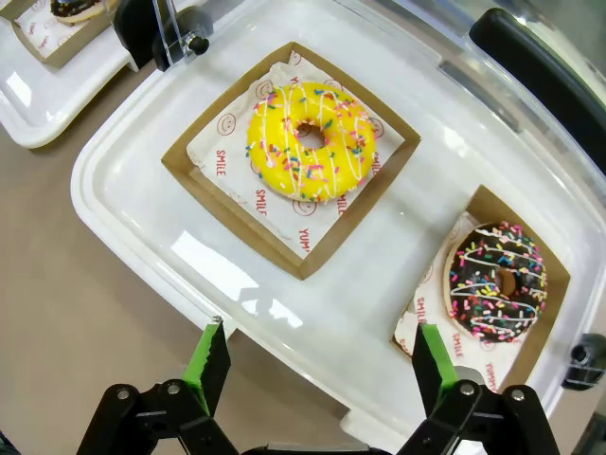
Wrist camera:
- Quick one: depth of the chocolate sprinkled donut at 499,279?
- 9.1 inches from the camera.
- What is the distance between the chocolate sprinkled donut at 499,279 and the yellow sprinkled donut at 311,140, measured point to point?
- Straight line: 7.0 inches.
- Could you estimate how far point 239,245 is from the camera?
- Roughly 9.6 inches from the viewpoint.
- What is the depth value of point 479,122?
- Roughly 11.3 inches from the viewpoint.
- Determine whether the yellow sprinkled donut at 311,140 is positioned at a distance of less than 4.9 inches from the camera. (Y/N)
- N
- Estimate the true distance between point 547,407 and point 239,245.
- Estimated: 12.2 inches.
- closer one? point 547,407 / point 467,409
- Point 467,409 is closest.
